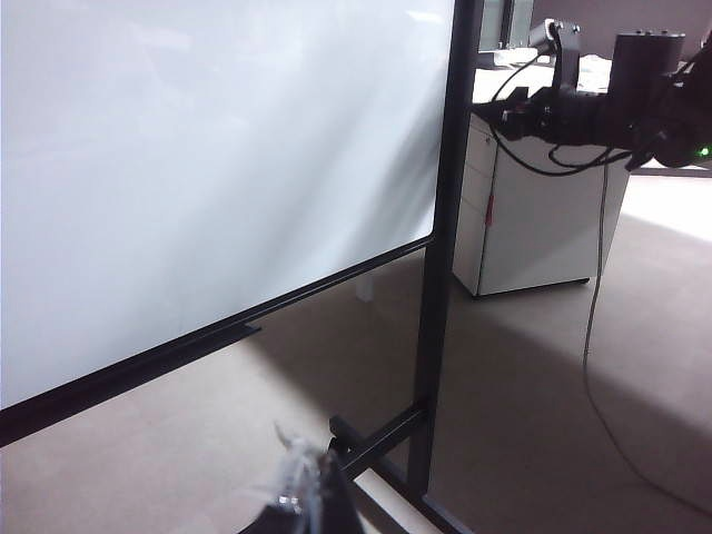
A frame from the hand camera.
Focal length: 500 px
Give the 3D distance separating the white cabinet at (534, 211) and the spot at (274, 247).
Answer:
A straight line from the white cabinet at (534, 211) to the spot at (274, 247) would be 133 centimeters long.
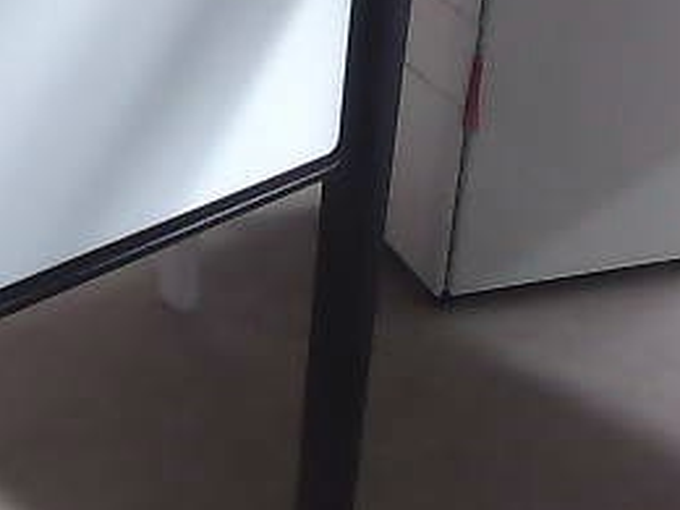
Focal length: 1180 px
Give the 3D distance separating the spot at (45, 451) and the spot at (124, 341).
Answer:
A straight line from the spot at (45, 451) to the spot at (124, 341) would be 27 centimeters long.
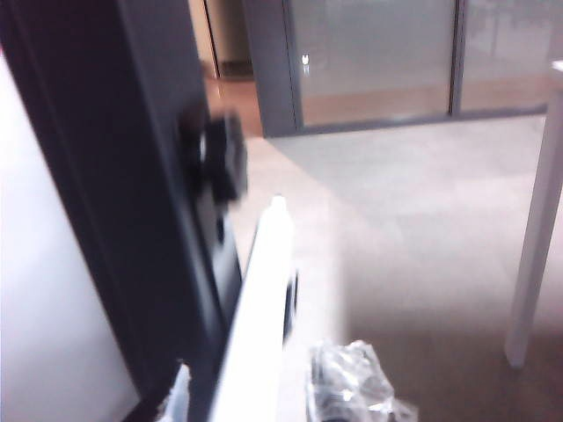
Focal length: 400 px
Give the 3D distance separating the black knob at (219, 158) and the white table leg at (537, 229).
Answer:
A straight line from the black knob at (219, 158) to the white table leg at (537, 229) would be 101 centimeters long.
